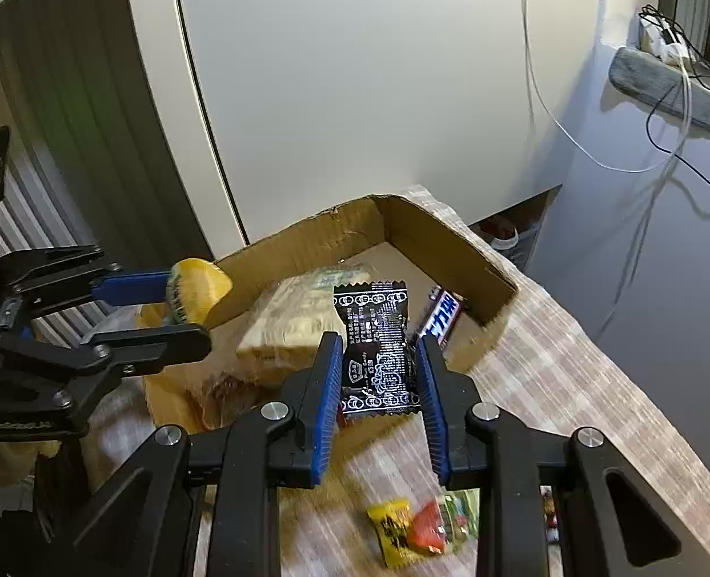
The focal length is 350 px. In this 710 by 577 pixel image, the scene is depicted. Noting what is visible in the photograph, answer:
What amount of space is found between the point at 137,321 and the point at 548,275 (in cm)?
84.7

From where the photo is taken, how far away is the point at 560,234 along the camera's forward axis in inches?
27.28

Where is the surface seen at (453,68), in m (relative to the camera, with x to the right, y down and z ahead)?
(0.114, -0.257, 0.346)

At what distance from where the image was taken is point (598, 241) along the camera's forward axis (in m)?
0.599

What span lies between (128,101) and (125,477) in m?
0.429

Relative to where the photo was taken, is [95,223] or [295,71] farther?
[95,223]

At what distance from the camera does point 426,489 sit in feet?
0.683

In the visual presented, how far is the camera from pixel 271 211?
1.233 feet

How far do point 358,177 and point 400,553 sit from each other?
37.5 cm

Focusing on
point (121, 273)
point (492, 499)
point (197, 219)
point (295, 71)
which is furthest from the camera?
point (197, 219)

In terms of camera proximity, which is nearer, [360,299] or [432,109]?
[360,299]

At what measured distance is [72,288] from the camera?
0.143m

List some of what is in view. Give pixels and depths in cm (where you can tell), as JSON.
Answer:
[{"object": "clear bread bag", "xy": [292, 322]}, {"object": "black snack packet", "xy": [378, 352], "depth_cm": 12.0}, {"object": "cup", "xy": [199, 289], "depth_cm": 14.6}, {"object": "checked tablecloth", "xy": [601, 408], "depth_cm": 22.0}]

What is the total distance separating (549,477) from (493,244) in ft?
2.225

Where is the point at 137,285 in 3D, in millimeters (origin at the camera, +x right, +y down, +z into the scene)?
(-112, 1, 157)

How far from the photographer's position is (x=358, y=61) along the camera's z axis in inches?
11.78

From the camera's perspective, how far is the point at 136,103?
320 mm

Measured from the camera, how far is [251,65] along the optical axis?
0.258 m
